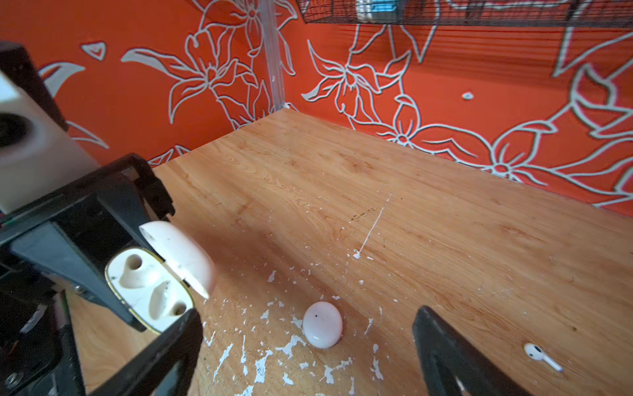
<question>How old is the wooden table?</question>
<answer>Can't tell from the photo.</answer>
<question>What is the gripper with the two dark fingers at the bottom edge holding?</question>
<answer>Nothing.</answer>
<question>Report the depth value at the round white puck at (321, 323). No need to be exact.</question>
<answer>The image puts the round white puck at (321, 323) at a depth of 0.27 meters.</answer>
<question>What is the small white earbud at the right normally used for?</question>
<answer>It is normally worn in the ear to listen to audio.</answer>
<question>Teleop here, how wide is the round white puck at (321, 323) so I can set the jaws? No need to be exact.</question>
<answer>A grasp on the round white puck at (321, 323) requires a jaw opening of about 0.05 meters.</answer>
